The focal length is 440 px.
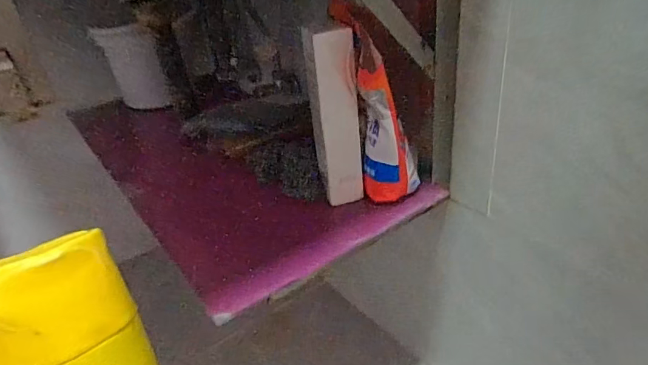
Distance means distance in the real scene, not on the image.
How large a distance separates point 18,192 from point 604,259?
113.8 centimetres

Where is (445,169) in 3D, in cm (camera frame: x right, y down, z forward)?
(15.5, -1.7, 55.8)

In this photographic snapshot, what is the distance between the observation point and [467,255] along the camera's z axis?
603 millimetres

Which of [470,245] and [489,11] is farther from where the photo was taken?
[470,245]

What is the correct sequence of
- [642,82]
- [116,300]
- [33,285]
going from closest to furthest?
1. [33,285]
2. [116,300]
3. [642,82]

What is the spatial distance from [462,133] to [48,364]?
1.516 feet

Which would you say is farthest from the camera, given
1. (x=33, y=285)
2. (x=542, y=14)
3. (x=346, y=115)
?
(x=346, y=115)

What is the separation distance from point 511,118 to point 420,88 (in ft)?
0.336

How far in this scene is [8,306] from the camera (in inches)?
7.06

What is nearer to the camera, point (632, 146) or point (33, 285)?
point (33, 285)

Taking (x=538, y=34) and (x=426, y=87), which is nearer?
(x=538, y=34)

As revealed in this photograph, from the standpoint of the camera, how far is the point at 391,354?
2.737 ft

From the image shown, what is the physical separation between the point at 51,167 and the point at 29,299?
100.9cm

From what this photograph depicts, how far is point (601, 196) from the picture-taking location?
0.412 metres

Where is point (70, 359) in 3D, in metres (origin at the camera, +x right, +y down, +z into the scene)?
(-0.105, 0.074, 0.189)

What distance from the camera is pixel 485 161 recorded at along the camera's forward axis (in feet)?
1.693

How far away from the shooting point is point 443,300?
0.704 m

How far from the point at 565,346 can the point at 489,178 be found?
225 mm

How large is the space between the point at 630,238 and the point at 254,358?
0.674 metres

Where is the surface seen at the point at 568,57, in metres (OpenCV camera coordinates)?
(0.224, -0.113, 0.397)

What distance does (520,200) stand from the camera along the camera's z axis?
493mm

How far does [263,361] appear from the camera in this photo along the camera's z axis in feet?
2.783

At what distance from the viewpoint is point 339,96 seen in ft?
1.515
